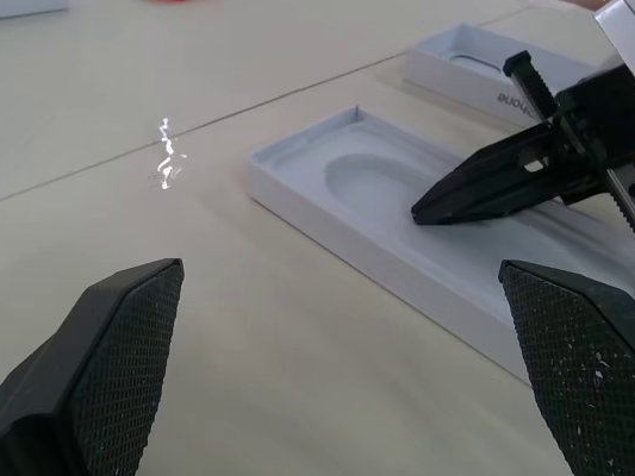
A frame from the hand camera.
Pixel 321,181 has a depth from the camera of 27 cm.
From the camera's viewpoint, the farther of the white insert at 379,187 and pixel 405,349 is the white insert at 379,187.
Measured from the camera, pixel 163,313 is 9 cm away.
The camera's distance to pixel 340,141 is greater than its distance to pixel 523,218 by 4 cm.
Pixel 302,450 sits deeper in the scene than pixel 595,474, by 8 cm.
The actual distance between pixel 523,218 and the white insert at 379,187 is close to 8 cm.
